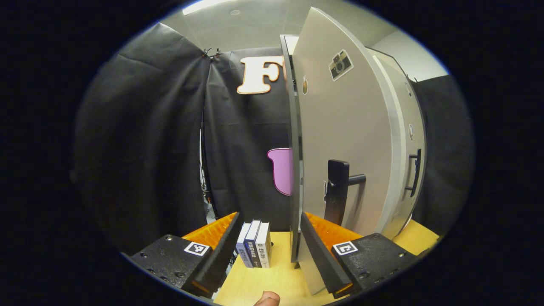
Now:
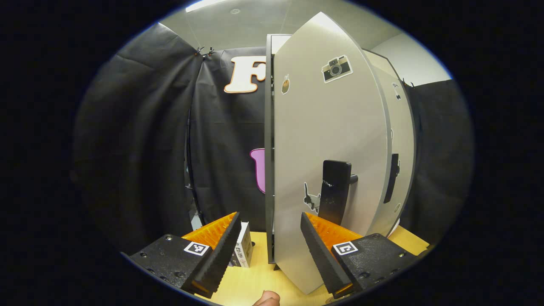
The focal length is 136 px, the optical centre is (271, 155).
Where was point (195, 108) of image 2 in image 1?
[207, 110]
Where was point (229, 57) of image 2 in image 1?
[238, 58]
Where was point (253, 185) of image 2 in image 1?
[271, 186]
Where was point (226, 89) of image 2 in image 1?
[239, 90]
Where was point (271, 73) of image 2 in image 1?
[292, 75]
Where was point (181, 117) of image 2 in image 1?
[194, 120]
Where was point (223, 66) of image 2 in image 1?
[233, 67]
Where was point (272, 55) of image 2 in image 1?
[289, 56]
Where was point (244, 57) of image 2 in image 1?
[253, 58]
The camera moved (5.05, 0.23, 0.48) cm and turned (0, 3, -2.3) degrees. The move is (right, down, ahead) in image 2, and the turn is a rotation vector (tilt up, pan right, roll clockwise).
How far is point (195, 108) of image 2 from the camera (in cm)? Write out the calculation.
In image 1: (207, 110)
Lens distortion: too large to triangulate
Estimated depth ~ 60.6 cm
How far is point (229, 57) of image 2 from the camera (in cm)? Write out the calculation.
In image 1: (238, 58)
Lens distortion: too large to triangulate
Estimated depth ~ 59.5 cm
